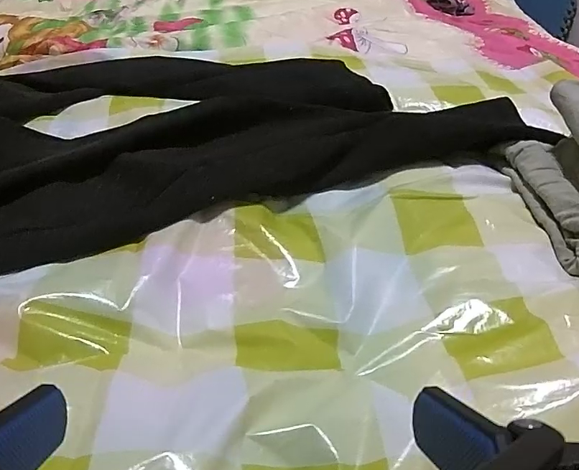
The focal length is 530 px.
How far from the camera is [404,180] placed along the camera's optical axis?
37.0 centimetres

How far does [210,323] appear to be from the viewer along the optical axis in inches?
10.03

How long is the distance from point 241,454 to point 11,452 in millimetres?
98

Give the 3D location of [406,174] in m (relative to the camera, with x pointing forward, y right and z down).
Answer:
(0.378, 0.085, -0.044)

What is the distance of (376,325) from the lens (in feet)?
0.866

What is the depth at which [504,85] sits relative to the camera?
2.029 feet

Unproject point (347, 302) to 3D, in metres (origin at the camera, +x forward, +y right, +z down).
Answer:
(0.275, 0.030, 0.035)

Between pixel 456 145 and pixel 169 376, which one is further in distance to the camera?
pixel 456 145

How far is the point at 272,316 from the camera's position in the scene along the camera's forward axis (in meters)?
0.264

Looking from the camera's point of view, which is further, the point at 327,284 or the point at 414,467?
the point at 327,284

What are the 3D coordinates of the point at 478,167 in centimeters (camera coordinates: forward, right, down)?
(39.9, 14.8, -5.3)

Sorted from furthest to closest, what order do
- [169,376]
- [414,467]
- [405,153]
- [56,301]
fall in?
[405,153], [56,301], [169,376], [414,467]

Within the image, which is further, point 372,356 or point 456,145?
point 456,145

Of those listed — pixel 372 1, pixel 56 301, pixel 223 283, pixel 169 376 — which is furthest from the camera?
pixel 372 1

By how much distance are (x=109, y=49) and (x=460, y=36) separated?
1.748 ft

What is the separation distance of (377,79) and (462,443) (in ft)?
1.697

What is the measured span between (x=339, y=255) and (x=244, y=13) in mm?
709

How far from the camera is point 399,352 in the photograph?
0.805ft

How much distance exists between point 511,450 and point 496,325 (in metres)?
0.191

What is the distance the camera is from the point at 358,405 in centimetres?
20.2

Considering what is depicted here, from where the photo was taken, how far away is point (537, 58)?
799 mm

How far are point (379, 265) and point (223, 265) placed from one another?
87 mm

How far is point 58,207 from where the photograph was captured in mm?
305
